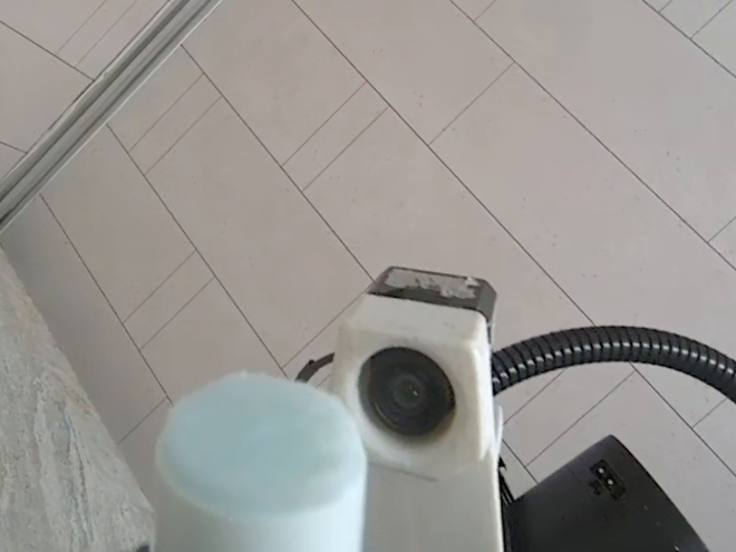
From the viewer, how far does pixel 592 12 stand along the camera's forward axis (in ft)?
2.56

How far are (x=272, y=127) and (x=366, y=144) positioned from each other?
0.11 meters

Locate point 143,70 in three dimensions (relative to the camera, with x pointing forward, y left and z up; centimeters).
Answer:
(86.0, 27.9, 23.3)

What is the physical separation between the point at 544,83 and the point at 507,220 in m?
0.14

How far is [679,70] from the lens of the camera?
2.505 feet

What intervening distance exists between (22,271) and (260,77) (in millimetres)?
373

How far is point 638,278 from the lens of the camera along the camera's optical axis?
75.8cm

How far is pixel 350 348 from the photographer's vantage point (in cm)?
18.1

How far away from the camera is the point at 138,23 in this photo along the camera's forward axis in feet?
2.73

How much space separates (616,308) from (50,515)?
0.53 metres

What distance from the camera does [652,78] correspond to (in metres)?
0.77

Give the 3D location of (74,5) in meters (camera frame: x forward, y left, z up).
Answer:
(0.736, 0.319, 0.271)

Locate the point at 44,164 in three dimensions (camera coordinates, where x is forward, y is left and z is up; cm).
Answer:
(86.6, 40.5, 12.7)

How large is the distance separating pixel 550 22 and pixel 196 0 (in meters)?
0.40

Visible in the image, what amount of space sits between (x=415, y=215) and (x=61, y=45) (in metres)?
0.43

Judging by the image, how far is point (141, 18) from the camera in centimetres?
82.7

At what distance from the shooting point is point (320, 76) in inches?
32.56

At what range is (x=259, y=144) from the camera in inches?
32.84
